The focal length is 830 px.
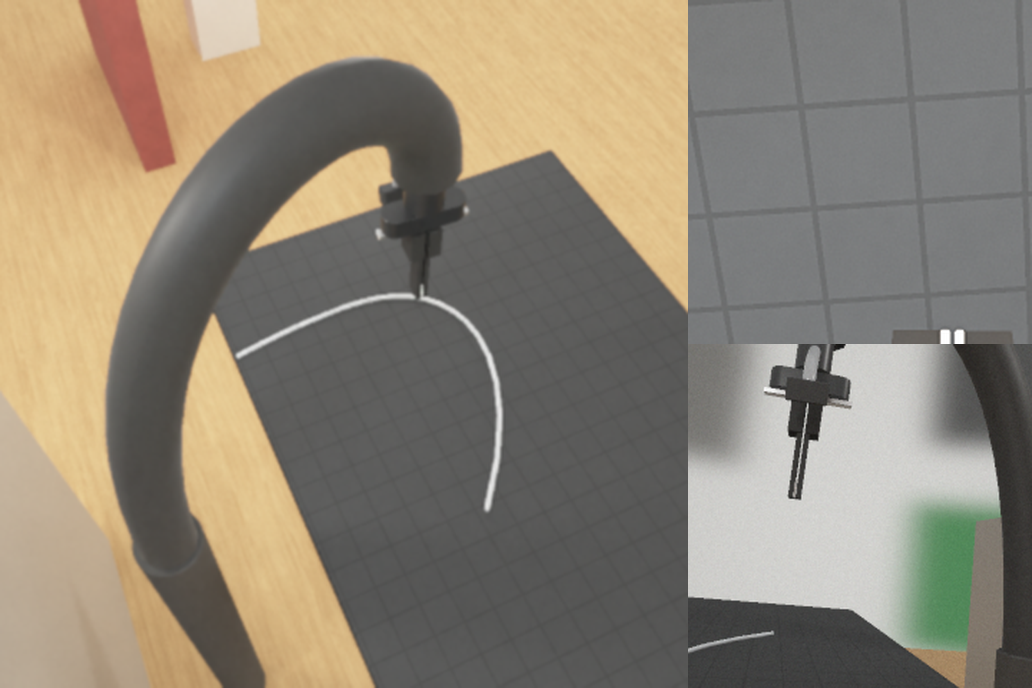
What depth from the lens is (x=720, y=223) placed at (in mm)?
323

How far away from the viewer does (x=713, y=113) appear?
30.7 cm

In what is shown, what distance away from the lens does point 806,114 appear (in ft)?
1.000

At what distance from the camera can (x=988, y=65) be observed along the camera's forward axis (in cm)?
29.3
